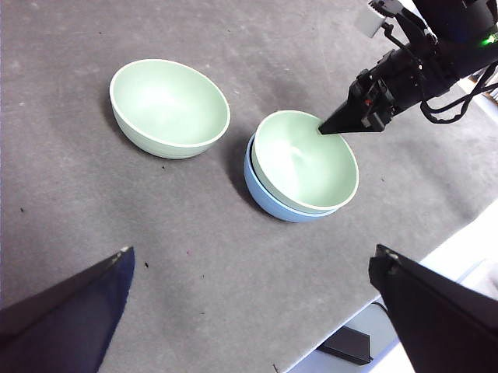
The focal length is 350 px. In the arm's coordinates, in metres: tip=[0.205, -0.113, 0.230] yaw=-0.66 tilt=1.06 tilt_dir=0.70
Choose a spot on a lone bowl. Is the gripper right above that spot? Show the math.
Lone bowl: pixel (167, 105)
Where the gripper would land: below the image
Error right in the image ~ -0.044 m
Error up in the image ~ 0.309 m
Image right, in the arm's axes = (cos(yaw), sin(yaw)) = (cos(-0.66), sin(-0.66)) = (0.790, -0.613)
Image up, in the arm's axes = (-sin(yaw), cos(yaw)) = (0.613, 0.790)
Move = error right * image right + error up * image up = -0.044 * (0.790, -0.613) + 0.309 * (0.613, 0.790) = (0.155, 0.271) m
Goal = tip + move = (0.205, -0.113) + (0.155, 0.271) = (0.360, 0.158) m
Length of the move = sqrt(0.155**2 + 0.271**2) = 0.312 m
Lined up (within 0.02 m)? 0.312 >= 0.02, so no
